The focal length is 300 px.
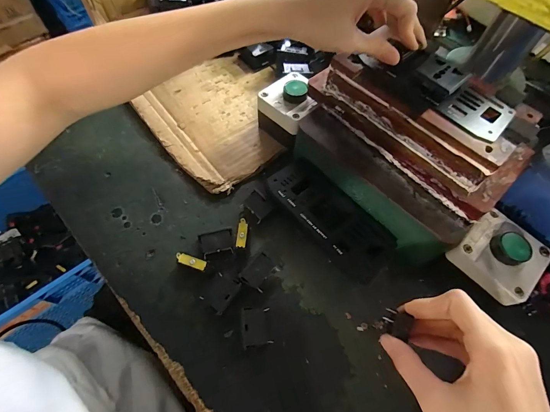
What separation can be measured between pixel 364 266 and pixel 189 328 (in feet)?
0.59

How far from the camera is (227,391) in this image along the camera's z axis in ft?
0.85

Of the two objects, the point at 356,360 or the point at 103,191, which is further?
the point at 103,191

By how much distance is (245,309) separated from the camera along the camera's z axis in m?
0.28

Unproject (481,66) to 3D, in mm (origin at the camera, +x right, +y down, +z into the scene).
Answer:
(250, -169, 364)

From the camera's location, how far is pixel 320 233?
308mm

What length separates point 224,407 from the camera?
25.4 centimetres

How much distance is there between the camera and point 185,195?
34.7 centimetres

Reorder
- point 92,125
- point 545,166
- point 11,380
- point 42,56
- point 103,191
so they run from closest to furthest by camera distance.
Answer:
1. point 11,380
2. point 42,56
3. point 545,166
4. point 103,191
5. point 92,125

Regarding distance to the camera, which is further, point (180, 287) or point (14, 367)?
point (180, 287)

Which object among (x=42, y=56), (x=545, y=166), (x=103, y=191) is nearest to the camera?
(x=42, y=56)

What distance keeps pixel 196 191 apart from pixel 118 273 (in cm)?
11.6

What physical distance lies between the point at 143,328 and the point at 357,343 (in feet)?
0.66

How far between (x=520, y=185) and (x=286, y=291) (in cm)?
26.1

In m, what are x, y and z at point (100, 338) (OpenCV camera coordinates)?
(-0.221, 0.167, 0.381)

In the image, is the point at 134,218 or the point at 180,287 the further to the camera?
the point at 134,218

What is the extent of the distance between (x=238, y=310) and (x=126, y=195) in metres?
0.18

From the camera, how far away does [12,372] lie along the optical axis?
20.6 cm

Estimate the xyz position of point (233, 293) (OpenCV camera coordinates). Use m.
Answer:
(-0.039, 0.083, 0.287)

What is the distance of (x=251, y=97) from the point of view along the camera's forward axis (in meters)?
0.42

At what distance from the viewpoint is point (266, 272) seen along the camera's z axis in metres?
0.30

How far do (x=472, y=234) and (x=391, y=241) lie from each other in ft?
0.24

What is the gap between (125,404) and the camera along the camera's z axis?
0.33 meters
